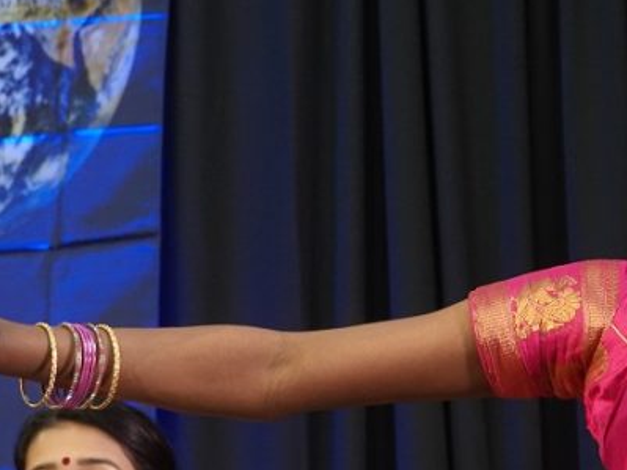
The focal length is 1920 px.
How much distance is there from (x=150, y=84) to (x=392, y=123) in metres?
0.51

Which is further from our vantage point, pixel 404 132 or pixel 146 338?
pixel 404 132

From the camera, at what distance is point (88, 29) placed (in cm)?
403

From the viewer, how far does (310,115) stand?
4038 millimetres

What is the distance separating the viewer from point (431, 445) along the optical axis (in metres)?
3.75

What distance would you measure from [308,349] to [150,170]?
2.34 m

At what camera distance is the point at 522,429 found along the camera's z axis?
3744 millimetres

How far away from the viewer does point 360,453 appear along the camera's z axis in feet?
12.5

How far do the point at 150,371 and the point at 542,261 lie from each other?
241cm

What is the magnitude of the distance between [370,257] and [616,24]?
68cm

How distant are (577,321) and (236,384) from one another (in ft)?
0.96

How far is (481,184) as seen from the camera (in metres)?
3.93

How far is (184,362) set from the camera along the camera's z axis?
5.29ft

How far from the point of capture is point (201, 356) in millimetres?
1621

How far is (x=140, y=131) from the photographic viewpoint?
13.0ft

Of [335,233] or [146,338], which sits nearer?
[146,338]

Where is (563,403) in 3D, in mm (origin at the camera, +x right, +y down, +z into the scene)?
(499, 337, 3851)

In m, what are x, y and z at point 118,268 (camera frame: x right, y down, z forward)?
(-0.40, 0.07, 3.90)

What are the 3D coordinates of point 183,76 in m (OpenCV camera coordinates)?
(-0.28, -0.33, 4.05)

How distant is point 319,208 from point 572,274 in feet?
7.76

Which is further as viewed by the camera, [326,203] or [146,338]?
[326,203]
